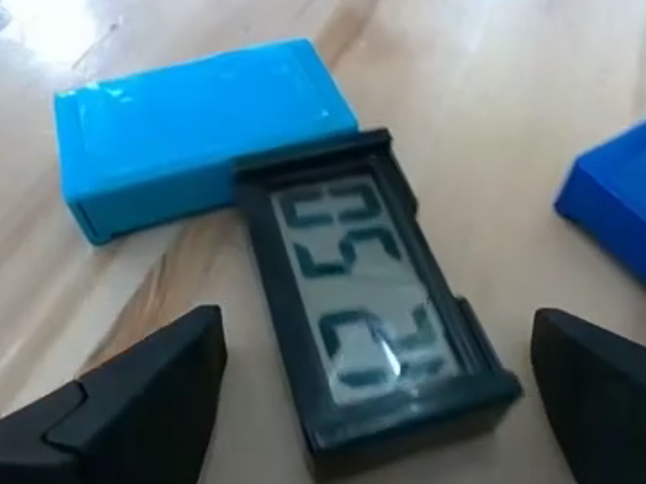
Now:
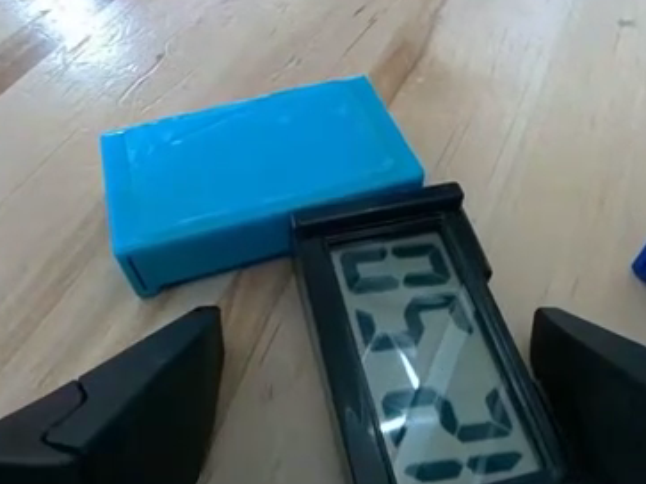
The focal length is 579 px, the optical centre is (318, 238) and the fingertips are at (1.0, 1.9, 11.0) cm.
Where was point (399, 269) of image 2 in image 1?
[334, 207]
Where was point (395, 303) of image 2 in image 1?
[330, 236]
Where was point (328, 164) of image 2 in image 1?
[271, 116]
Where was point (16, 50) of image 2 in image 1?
out of view
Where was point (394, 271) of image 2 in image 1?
[329, 208]
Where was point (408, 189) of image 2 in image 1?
[342, 136]
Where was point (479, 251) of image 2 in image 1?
[406, 187]
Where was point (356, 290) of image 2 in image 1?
[294, 227]
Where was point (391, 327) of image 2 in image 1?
[326, 257]
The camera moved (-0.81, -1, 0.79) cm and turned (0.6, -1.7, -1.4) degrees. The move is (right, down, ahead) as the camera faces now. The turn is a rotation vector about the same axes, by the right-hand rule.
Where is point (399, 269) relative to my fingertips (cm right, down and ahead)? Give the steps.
Same point in image 1: (334, 207)
Lens distortion: small
With the camera's turn undone = (334, 207) rotated by (-0.6, 1.7, 1.4) degrees = (352, 214)
Shift in y = 214 − 269 = -55 px
Pixels from centre = 214 − 238 = -24 px
Depth = (focal length × move down − pixels from centre × move ahead) ÷ shift = (579 × (-1) − (-24) × 0.79) ÷ (-55) = (-579 − (-18.96)) ÷ (-55) = -560.04 ÷ (-55) = 10.2 cm
Right of the camera = (x − centre x) × depth ÷ focal length = (399 − 318) × 10.2 ÷ 579 = 1.4 cm
Down from the camera = (y − centre y) × depth ÷ focal length = (269 − 238) × 10.2 ÷ 579 = 0.5 cm
Offset = (right, down, depth) − fingertips = (1.4, 0.5, 10.2) − (1.0, 1.9, 11.0) = (0.4, -1.4, -0.8) cm
Between the fingers? maybe
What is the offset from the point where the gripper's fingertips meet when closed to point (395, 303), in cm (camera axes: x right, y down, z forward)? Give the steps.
Same point in image 1: (330, 236)
Lens distortion: small
With the camera's turn undone = (330, 236) rotated by (-0.6, 1.7, 1.4) degrees = (347, 243)
Shift in y = 243 − 303 = -60 px
Pixels from centre = 243 − 238 = 5 px
Depth = (focal length × move down − pixels from centre × move ahead) ÷ shift = (579 × (-1) − 5 × 0.79) ÷ (-60) = (-579 − 3.95) ÷ (-60) = -582.95 ÷ (-60) = 9.7 cm
Right of the camera = (x − centre x) × depth ÷ focal length = (395 − 318) × 9.7 ÷ 579 = 1.3 cm
Down from the camera = (y − centre y) × depth ÷ focal length = (303 − 238) × 9.7 ÷ 579 = 1.1 cm
Offset = (right, down, depth) − fingertips = (1.3, 1.1, 9.7) − (1.0, 1.9, 11.0) = (0.3, -0.8, -1.3) cm
Between the fingers? maybe
